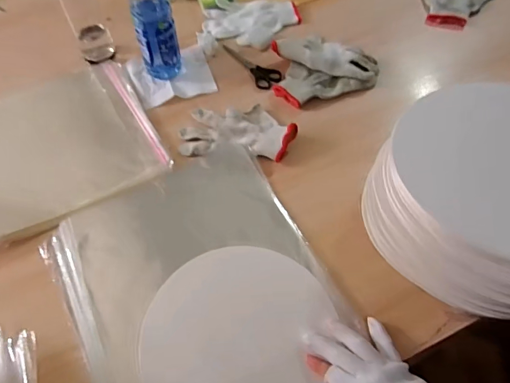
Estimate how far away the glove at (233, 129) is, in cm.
67.1
